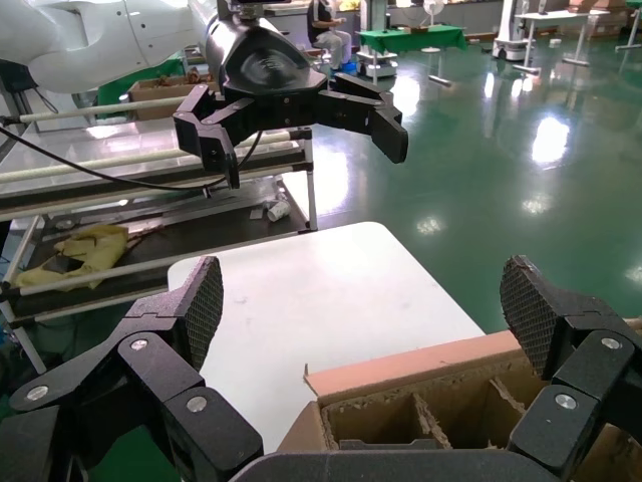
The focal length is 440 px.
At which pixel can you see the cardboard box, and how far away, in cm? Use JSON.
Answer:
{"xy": [425, 367], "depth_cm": 42.9}

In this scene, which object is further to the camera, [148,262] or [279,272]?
[148,262]

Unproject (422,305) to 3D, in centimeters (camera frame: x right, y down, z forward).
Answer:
(21.6, 13.7, 92.2)

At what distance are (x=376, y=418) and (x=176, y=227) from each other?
5.166ft

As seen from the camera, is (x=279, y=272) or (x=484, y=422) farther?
(x=279, y=272)

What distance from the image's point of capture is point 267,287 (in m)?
0.996

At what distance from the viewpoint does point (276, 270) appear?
1049mm

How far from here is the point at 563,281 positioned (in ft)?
8.244

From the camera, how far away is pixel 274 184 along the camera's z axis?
213.7 cm

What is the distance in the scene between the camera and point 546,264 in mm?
2652

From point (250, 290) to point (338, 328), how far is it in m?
0.235

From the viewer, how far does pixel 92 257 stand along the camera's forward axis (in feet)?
5.408

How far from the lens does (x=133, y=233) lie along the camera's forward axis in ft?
5.926

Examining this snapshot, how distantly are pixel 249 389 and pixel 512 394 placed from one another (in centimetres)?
45.0

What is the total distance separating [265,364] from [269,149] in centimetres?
83.5

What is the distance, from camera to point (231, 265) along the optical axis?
1073 millimetres

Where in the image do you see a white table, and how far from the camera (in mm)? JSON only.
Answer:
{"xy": [323, 291], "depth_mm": 974}

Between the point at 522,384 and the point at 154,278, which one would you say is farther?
the point at 154,278

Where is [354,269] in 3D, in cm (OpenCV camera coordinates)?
(8.0, 6.8, 104.3)
